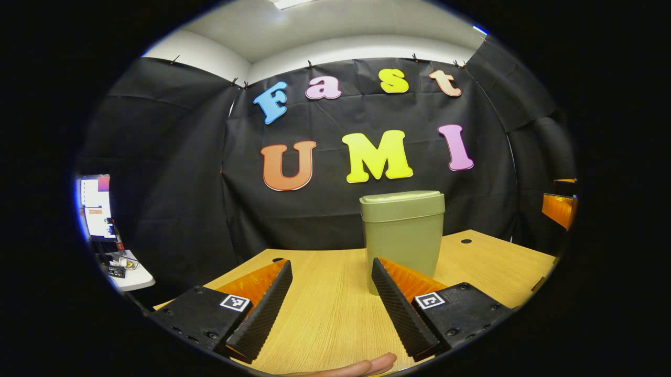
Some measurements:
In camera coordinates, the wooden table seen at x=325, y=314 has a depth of 10.9 inches.
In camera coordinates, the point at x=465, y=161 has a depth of 26.0 inches.
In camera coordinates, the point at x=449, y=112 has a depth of 26.7 inches.
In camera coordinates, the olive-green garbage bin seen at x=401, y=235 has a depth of 12.0 inches.
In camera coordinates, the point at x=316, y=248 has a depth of 31.0 inches.
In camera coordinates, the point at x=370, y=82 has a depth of 30.9 inches.
